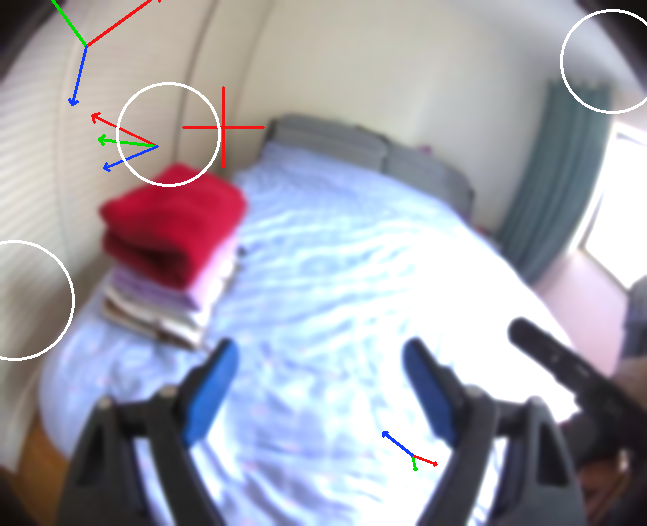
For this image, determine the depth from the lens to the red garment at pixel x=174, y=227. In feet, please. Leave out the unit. 0.8
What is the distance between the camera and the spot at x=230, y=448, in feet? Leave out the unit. 0.8
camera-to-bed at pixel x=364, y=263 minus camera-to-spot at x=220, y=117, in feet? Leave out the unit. -3.1
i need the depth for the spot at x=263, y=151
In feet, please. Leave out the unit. 5.6
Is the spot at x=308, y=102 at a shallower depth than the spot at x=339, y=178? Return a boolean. false
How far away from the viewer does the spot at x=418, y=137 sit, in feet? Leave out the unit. 6.4
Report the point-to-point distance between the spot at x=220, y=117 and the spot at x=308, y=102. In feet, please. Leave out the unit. 2.5
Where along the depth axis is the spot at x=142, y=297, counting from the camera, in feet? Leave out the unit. 1.0
